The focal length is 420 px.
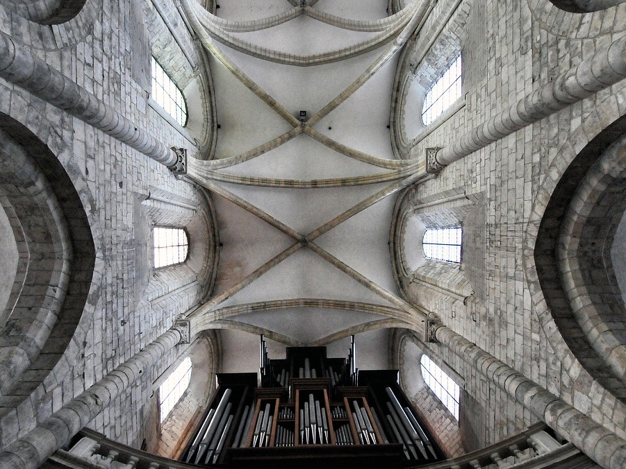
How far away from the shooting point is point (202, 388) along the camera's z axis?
46.9 feet

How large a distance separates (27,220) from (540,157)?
794 centimetres

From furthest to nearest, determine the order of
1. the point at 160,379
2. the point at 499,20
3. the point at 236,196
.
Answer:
the point at 236,196 > the point at 160,379 > the point at 499,20

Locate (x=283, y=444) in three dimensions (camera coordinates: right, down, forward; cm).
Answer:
(-59, 425, 831)

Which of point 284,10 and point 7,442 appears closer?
point 7,442

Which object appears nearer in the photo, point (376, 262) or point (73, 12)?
point (73, 12)

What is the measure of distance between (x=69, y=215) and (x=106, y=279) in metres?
1.26

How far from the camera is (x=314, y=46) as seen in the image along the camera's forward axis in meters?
14.9

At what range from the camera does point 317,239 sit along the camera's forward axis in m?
14.7

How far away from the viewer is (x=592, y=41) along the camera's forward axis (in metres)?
5.47

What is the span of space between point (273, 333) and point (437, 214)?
22.3ft

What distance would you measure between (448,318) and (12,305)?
8947 mm

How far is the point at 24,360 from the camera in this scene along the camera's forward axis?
5.66 m

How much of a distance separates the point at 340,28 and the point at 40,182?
11.6m

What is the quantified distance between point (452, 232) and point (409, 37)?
6.00 m

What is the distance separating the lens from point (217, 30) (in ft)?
41.9

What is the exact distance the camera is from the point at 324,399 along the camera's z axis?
9702 mm

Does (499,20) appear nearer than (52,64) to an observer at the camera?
No

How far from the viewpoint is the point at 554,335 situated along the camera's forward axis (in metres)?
6.26

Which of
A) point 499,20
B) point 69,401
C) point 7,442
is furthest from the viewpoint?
point 499,20

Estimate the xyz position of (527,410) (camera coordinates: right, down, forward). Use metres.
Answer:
(3.61, 2.96, 7.01)

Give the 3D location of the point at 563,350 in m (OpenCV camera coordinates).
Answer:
(3.65, 1.69, 6.09)

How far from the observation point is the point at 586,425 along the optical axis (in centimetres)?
554
